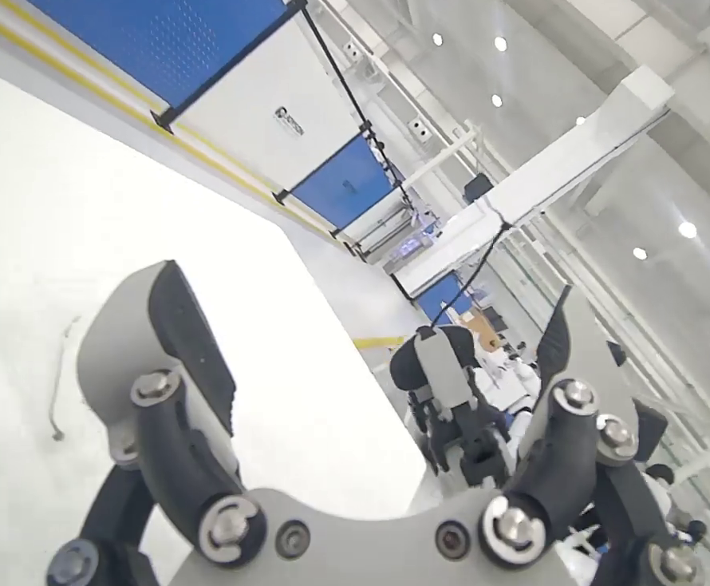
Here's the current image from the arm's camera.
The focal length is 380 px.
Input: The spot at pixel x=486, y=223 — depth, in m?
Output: around 4.923 m
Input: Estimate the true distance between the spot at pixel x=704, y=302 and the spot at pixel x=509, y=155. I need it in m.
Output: around 3.187 m
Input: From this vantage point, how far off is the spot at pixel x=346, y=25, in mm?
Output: around 5482 mm
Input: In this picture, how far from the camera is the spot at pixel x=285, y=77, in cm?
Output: around 255.5 cm
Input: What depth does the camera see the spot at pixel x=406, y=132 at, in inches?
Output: around 232.2 in
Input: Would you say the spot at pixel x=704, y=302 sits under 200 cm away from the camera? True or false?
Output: false
